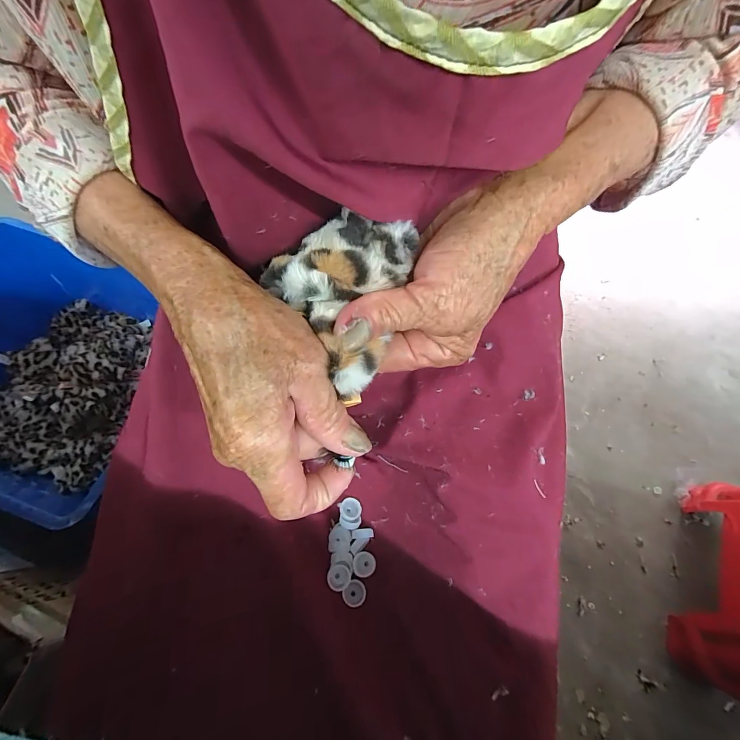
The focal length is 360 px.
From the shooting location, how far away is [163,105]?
0.15 metres

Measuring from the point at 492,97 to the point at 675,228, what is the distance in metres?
1.65

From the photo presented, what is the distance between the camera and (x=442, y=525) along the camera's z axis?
245mm

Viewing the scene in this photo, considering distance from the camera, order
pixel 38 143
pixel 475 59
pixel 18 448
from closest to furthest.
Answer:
pixel 475 59
pixel 38 143
pixel 18 448

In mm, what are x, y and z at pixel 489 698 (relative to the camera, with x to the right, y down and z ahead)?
(72, 197, 218)

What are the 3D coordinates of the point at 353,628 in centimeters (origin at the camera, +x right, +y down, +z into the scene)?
(-1.2, 18.0, 25.2)

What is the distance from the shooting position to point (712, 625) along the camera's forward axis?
0.66 m

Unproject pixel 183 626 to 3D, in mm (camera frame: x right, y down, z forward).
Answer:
(-121, 166, 235)

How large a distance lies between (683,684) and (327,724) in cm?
89.1

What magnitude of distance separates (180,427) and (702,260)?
165.5 centimetres

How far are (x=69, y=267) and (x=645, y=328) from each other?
1616 mm

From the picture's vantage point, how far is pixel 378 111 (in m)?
0.11

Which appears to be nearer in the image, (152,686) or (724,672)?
(152,686)

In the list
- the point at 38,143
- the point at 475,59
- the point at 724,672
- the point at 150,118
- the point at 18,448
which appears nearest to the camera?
the point at 475,59

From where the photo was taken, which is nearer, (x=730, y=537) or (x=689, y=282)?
(x=730, y=537)

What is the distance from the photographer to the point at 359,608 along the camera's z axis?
25.9cm

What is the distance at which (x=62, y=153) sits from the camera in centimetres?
18.3

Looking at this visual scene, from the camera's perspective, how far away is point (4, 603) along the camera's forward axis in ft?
1.44

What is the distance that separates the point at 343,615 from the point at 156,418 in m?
0.19

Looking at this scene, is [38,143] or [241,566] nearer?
[38,143]

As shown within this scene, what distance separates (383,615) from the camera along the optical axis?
25.5cm

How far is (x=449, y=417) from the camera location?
0.26 meters

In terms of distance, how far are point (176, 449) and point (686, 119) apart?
35.9 cm
